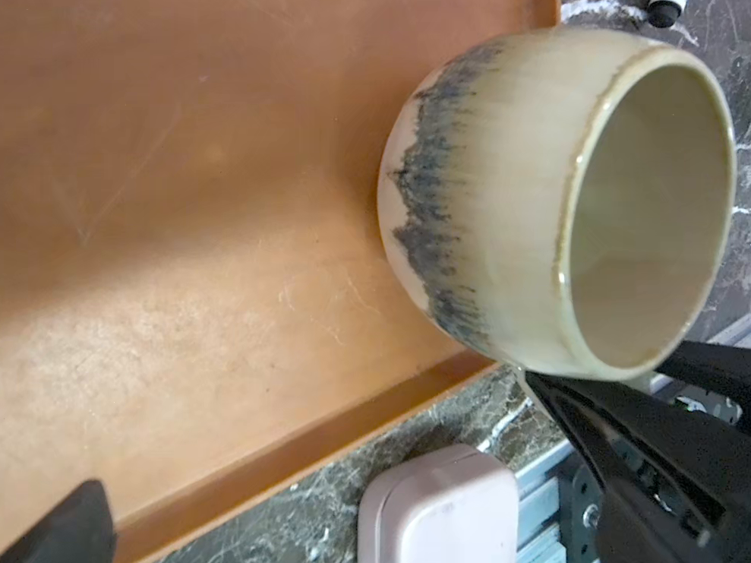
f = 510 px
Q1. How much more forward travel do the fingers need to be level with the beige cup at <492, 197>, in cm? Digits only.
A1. 5.6

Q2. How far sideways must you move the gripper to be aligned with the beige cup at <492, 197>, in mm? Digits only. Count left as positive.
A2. -36

